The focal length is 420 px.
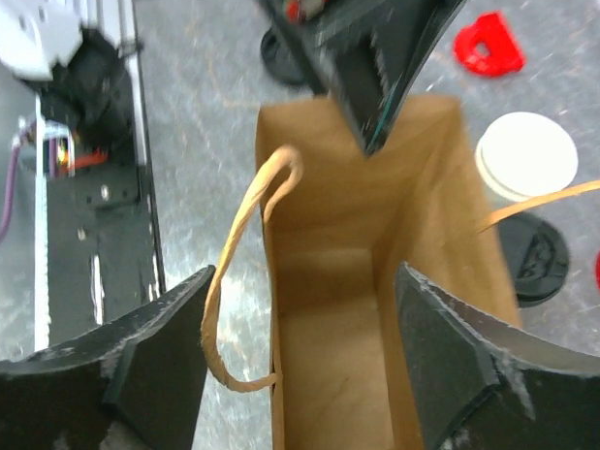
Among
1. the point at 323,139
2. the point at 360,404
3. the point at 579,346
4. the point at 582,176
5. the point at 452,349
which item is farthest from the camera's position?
the point at 582,176

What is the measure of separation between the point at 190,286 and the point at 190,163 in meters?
0.421

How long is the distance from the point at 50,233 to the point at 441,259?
1.389 ft

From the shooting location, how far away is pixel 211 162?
20.43 inches

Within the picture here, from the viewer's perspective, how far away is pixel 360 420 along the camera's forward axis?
407mm

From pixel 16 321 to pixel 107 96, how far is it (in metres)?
0.251

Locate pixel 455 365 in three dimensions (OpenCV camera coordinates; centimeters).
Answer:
(3.3, 2.9, 8.7)

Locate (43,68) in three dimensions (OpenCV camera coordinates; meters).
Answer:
(-0.224, -0.137, 0.370)

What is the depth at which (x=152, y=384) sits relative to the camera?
8.7 centimetres

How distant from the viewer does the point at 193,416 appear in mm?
117

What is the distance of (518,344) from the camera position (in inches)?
3.10

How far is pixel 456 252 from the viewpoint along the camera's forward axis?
0.251 m

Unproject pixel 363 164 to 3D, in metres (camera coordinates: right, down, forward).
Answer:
(0.043, -0.041, 0.286)

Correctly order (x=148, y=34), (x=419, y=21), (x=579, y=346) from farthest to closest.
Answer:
(x=148, y=34) → (x=579, y=346) → (x=419, y=21)

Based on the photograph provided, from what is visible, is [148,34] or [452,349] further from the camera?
[148,34]

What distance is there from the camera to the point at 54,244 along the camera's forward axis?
46.9cm

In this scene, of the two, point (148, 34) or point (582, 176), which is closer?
point (582, 176)

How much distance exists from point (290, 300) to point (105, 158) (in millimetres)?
278

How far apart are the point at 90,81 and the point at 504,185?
1.314 feet

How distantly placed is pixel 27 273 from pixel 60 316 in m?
0.064

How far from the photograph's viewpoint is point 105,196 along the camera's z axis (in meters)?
0.485

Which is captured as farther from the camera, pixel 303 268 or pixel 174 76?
pixel 174 76

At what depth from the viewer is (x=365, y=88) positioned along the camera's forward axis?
0.206m
